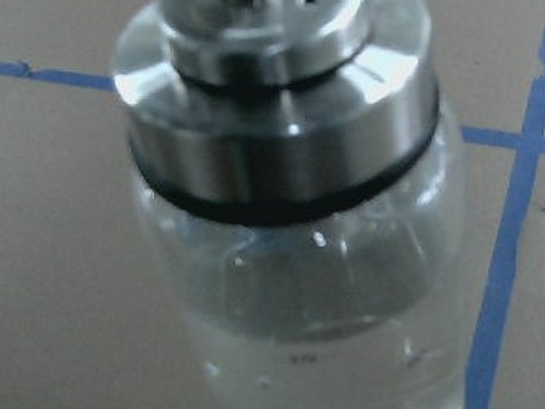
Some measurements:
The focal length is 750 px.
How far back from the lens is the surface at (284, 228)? 4.7 inches
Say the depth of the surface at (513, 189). 12.0 inches
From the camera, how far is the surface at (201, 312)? 5.3 inches
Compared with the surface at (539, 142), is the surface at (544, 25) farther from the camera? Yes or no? yes
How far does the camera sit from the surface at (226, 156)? 4.3 inches
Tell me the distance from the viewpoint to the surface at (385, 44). 4.5 inches
